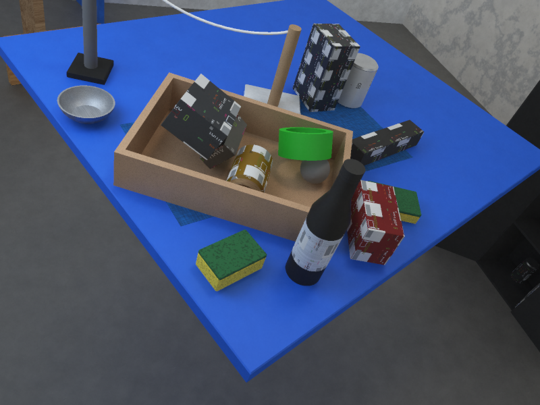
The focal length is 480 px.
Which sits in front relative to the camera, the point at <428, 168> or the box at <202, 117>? the box at <202, 117>
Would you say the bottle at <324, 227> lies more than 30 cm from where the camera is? yes
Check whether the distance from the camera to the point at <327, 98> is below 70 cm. no
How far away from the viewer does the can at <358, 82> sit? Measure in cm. about 109.4 cm
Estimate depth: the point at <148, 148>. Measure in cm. about 88.3 cm
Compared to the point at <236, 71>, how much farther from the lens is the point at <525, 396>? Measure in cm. about 68.6 cm
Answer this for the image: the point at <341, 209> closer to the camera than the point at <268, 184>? yes
